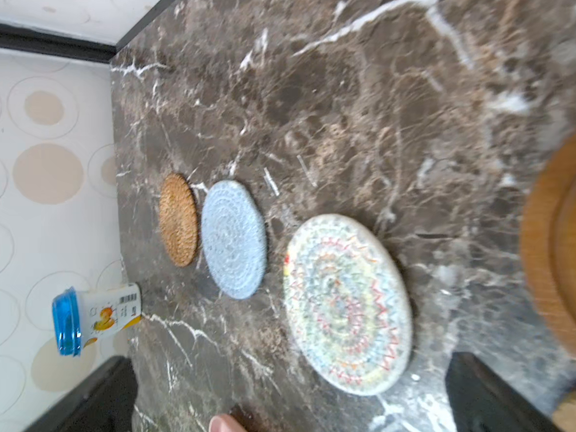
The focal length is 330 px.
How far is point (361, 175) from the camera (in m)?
0.200
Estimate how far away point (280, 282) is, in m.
0.268
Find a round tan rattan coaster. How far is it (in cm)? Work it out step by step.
Pixel: (176, 205)
Endpoints: (178, 174), (178, 266)
Apparent size = 266 - 174 = 92 px
True size ~ 10.6 cm
Depth = focal length * true size / apparent size = 330 * 10.6 / 92 = 38.0 cm
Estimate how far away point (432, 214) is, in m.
0.169
